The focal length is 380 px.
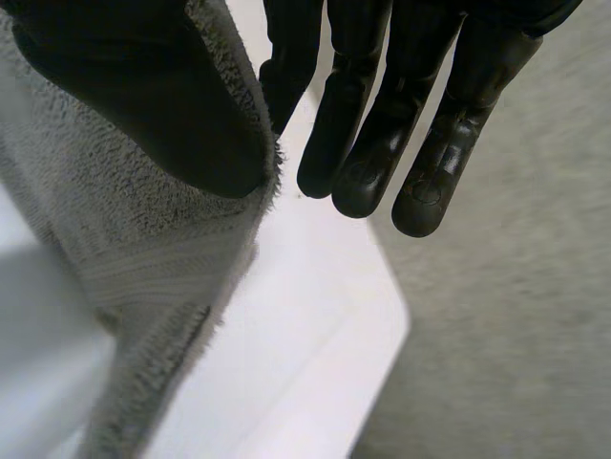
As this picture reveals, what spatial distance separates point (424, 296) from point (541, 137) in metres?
0.34

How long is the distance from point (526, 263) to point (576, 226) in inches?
3.62

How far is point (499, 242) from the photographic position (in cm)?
63.1

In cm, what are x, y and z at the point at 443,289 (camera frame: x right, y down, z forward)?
(26.4, 11.7, 70.1)

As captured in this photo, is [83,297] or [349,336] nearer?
[83,297]

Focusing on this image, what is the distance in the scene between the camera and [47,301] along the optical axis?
0.832 feet

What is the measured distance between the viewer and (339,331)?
526 millimetres

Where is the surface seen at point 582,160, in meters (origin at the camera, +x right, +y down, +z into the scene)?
(0.411, -0.097, 0.545)

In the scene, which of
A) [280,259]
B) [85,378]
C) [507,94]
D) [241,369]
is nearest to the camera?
[85,378]

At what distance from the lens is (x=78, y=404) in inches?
9.87

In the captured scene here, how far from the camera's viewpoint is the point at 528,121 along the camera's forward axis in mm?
564

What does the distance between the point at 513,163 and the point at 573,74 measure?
14.2cm

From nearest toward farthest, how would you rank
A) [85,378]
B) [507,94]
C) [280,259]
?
[85,378], [280,259], [507,94]

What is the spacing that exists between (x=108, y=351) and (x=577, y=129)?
0.64 metres

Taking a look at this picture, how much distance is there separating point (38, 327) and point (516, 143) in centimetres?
63.7

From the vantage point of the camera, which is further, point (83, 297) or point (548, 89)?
point (548, 89)

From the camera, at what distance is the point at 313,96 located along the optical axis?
0.71 m

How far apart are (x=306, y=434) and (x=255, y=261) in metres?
0.20

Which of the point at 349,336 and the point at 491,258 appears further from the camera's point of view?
the point at 491,258

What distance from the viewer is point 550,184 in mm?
572

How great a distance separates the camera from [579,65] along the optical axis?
1.698 ft

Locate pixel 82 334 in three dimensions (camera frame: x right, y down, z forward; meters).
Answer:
(-0.156, 0.077, 0.266)

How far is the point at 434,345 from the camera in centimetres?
74.3
